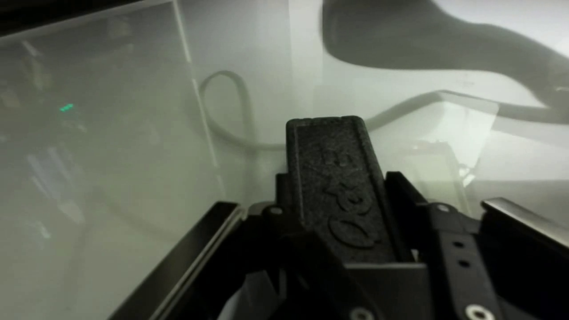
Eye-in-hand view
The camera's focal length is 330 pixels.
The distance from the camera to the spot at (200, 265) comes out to 9.2 centimetres.
